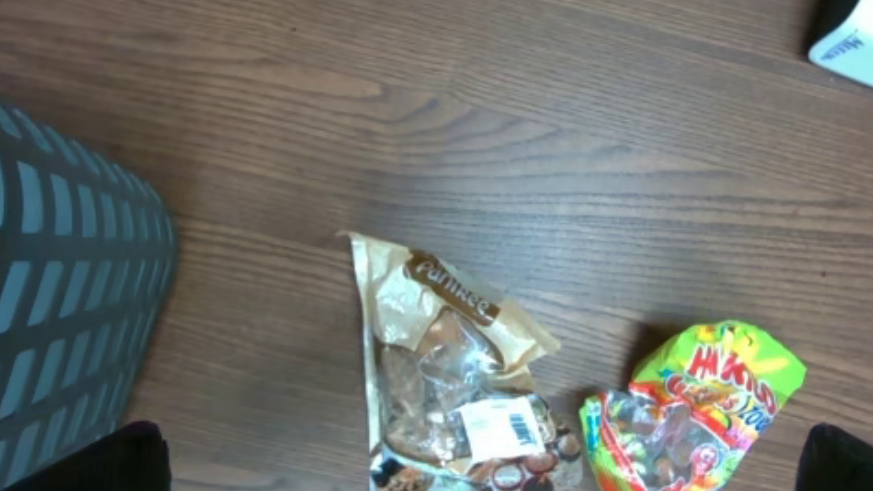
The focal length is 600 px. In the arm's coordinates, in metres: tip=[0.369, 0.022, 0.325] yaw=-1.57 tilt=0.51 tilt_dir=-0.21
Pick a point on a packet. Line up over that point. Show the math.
Packet: pixel (669, 431)
Going straight down, the gripper lands at: (418, 314)
Error right in the picture ≈ 0.169 m
Error up in the picture ≈ -0.076 m
Picture right, in the arm's axes = (cos(yaw), sin(yaw)) = (cos(-1.57), sin(-1.57)) = (0.001, -1.000)
Picture up, in the arm's axes = (-sin(yaw), cos(yaw)) = (1.000, 0.001)
Move = error right × picture right + error up × picture up = 0.169 × (0.001, -1.000) + (-0.076) × (1.000, 0.001) = (-0.076, -0.169) m
Goal = tip + move = (0.369, 0.022) + (-0.076, -0.169) = (0.293, -0.147) m
Length of the move = √((-0.076)² + (-0.169)²) = 0.185 m
Lined up already (within 0.02 m)? 0.185 ≥ 0.02, so no
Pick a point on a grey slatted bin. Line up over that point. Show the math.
Grey slatted bin: pixel (28, 232)
Going straight down, the gripper lands at: (418, 314)
Error right in the picture ≈ -0.144 m
Error up in the picture ≈ 0.041 m
Picture right, in the arm's axes = (cos(yaw), sin(yaw)) = (cos(-1.57), sin(-1.57)) = (0.001, -1.000)
Picture up, in the arm's axes = (-sin(yaw), cos(yaw)) = (1.000, 0.001)
Move = error right × picture right + error up × picture up = -0.144 × (0.001, -1.000) + 0.041 × (1.000, 0.001) = (0.041, 0.144) m
Goal = tip + move = (0.369, 0.022) + (0.041, 0.144) = (0.410, 0.166) m
Length of the move = √(0.041² + 0.144²) = 0.150 m
Lined up already (within 0.02 m)? 0.150 ≥ 0.02, so no
